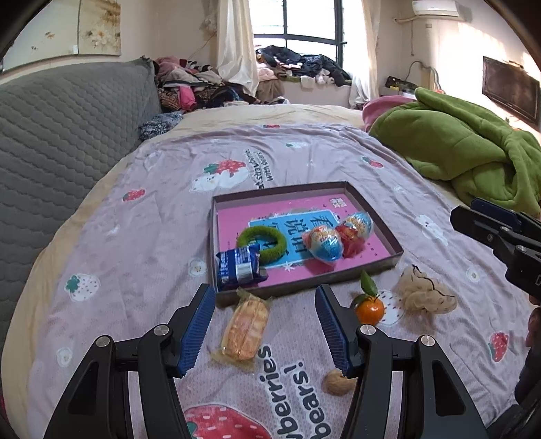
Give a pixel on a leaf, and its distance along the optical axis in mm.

(368, 283), 252 millimeters

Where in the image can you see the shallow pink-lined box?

(391, 243)

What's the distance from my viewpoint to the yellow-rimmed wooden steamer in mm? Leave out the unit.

No yellow-rimmed wooden steamer visible.

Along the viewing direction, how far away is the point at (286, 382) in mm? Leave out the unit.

187

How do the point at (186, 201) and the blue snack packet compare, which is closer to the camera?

blue snack packet

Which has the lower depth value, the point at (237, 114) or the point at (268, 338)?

point at (268, 338)

